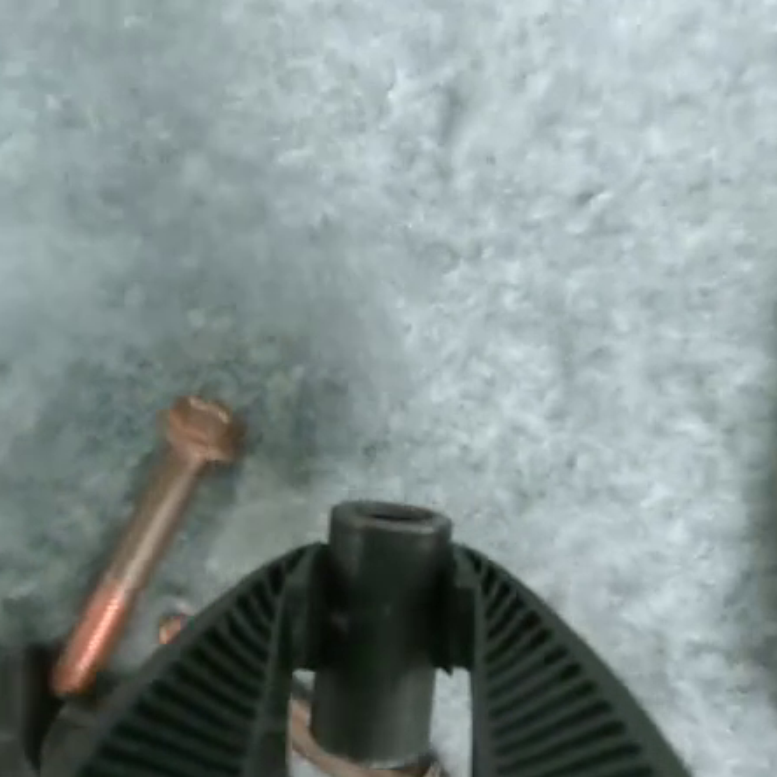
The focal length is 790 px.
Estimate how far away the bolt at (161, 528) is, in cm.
17.5
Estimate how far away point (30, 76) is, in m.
0.191
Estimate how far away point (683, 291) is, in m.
0.173
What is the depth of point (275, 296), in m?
0.181
